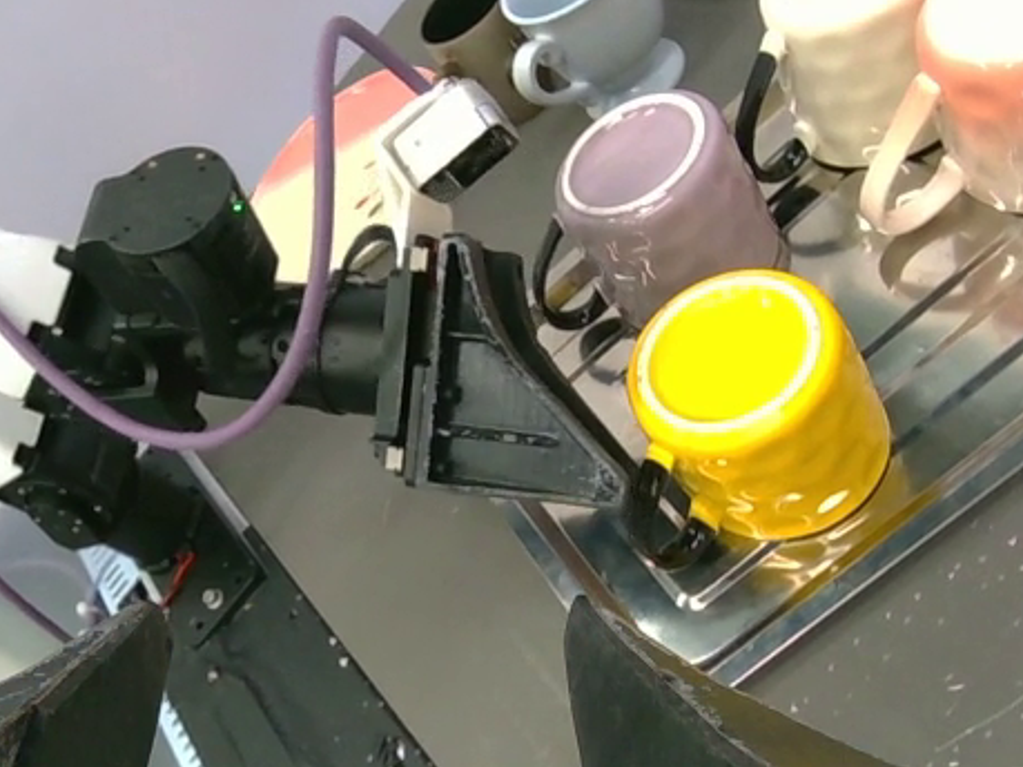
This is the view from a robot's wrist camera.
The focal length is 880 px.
If a sheet were pulled sideways across the picture so it covered the handle at x=930, y=199 before the yellow mug at x=756, y=404, which side would it come from, right or left?
right
Turning the photo upside down by flipping it top to bottom, on which side would the handle at x=930, y=199 appear, right or left?
right
Turning the photo upside down by spinning it 180 degrees, on which side would the metal tray at x=975, y=311 appear, right or left?
left
